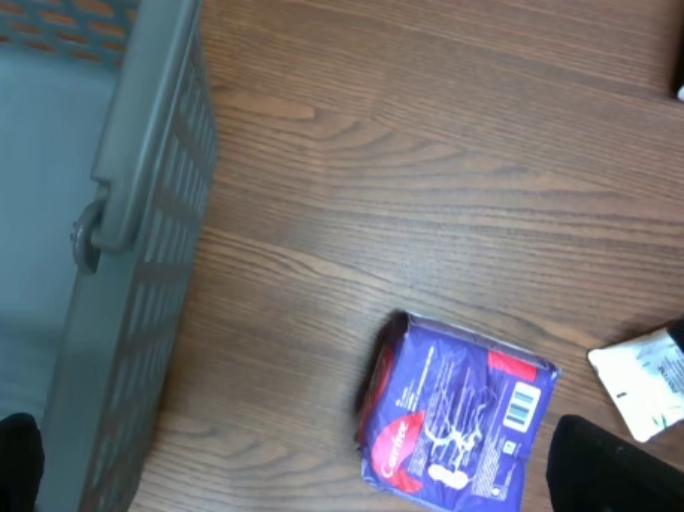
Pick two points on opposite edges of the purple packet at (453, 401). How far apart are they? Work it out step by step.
Real size: about 13.0 cm
Edge pixels: (423, 505), (474, 333)
Apparent size = sqrt((474 - 423)^2 + (505 - 333)^2) = 179 px
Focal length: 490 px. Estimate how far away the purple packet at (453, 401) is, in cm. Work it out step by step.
Distance from the camera = focal length * real size / apparent size = 490 * 13.0 / 179 = 35.6 cm
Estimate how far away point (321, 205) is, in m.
0.414
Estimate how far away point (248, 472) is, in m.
0.409
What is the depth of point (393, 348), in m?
0.367
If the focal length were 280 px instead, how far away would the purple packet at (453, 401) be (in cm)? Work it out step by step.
Distance from the camera = focal length * real size / apparent size = 280 * 13.0 / 179 = 20.3 cm
